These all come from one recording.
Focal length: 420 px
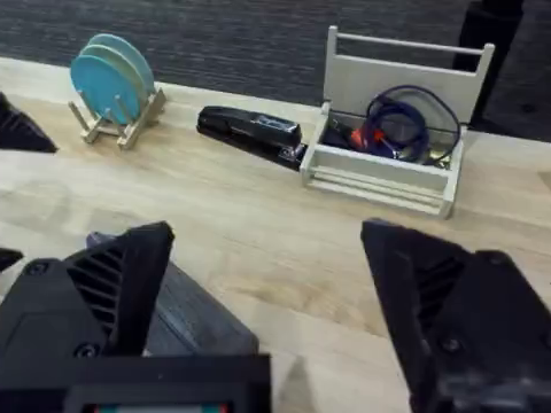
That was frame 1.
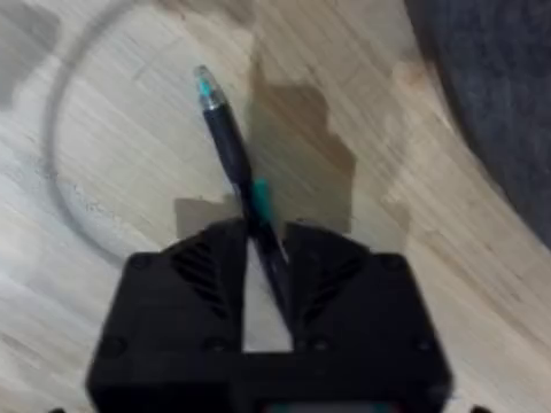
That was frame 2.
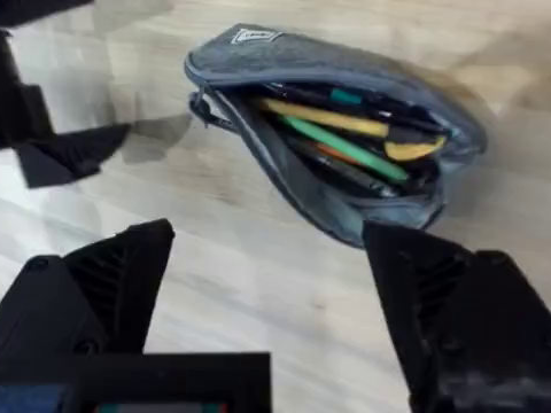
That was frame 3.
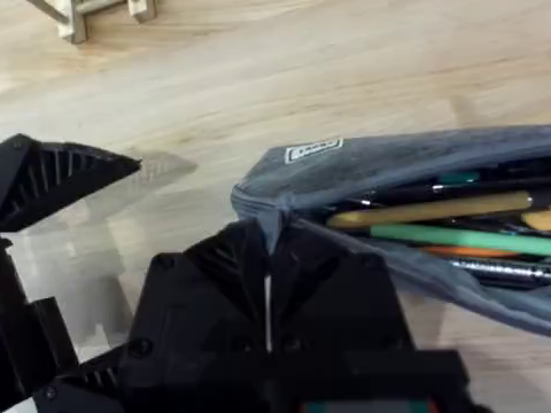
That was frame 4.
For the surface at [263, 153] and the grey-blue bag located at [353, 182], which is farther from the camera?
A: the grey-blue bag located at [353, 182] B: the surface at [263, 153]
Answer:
B: the surface at [263, 153]
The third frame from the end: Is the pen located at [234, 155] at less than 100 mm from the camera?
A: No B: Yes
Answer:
A: No
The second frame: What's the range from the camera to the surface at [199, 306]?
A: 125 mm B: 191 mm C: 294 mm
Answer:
A: 125 mm
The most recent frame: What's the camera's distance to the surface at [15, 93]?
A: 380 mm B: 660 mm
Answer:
A: 380 mm
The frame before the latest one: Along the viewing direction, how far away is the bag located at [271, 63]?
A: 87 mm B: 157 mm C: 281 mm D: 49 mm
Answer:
C: 281 mm
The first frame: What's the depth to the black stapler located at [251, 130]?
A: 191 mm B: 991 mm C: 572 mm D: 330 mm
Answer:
C: 572 mm
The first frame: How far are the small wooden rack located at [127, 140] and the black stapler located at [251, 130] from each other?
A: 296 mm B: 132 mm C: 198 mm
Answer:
C: 198 mm
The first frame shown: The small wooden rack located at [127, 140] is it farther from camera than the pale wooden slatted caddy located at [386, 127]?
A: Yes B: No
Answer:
A: Yes
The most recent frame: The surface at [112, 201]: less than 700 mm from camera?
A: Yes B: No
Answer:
A: Yes
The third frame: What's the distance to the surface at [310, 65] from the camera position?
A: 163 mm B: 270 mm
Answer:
B: 270 mm
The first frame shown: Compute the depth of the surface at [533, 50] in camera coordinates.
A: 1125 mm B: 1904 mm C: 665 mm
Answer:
B: 1904 mm
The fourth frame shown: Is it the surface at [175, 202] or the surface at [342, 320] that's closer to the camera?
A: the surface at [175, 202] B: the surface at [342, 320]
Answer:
B: the surface at [342, 320]
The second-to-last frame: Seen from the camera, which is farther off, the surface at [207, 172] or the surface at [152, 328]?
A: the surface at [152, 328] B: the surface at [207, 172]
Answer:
A: the surface at [152, 328]
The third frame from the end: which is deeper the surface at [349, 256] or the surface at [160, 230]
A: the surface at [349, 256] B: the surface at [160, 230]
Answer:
B: the surface at [160, 230]
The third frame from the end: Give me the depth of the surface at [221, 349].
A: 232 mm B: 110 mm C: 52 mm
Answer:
B: 110 mm
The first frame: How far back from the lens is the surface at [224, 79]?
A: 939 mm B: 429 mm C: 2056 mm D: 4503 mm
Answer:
C: 2056 mm
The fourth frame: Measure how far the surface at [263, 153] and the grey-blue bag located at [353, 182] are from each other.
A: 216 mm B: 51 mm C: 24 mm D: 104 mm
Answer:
D: 104 mm
